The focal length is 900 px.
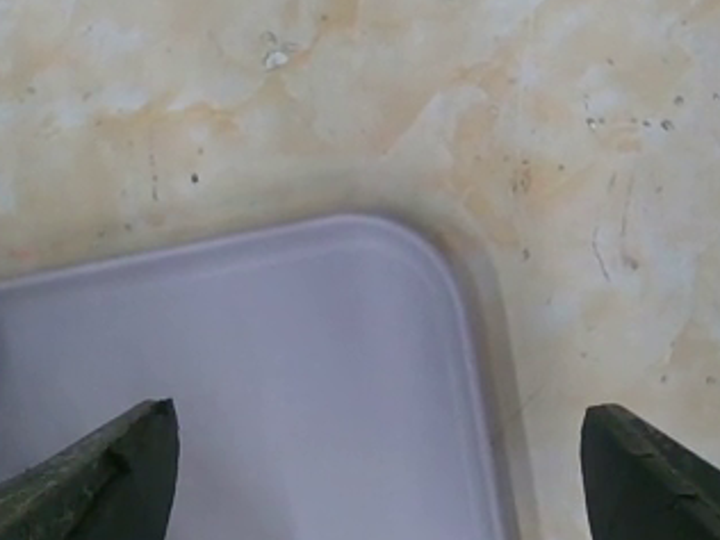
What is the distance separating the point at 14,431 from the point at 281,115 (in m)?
0.142

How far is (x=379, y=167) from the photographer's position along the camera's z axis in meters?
0.276

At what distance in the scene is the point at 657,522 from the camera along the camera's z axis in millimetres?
108

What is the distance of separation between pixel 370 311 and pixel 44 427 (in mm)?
122

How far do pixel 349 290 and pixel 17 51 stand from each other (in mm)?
145

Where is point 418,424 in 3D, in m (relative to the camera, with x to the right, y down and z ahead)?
(0.018, 0.047, 0.268)

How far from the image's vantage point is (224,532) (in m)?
0.285

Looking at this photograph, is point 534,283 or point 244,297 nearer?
point 534,283

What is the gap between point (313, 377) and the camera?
27.8cm

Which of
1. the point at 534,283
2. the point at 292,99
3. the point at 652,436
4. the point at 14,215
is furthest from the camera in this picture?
the point at 14,215

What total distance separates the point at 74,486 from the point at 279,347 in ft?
0.568

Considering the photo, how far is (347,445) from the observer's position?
274 millimetres

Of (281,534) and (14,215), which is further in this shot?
(14,215)

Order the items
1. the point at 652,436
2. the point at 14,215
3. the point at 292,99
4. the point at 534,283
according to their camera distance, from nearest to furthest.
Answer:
the point at 652,436 → the point at 534,283 → the point at 292,99 → the point at 14,215

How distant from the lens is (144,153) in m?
0.299

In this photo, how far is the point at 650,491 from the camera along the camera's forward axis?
110 millimetres

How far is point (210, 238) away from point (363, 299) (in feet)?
0.173

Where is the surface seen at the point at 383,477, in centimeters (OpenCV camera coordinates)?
(0.7, 6.3, 27.1)

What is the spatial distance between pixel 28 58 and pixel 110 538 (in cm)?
23.6

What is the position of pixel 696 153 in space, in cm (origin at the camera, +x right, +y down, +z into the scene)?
(9.5, -3.3, 25.0)

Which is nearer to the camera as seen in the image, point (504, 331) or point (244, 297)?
point (504, 331)

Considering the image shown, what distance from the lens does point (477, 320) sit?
0.266 metres

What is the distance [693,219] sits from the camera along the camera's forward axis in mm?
249
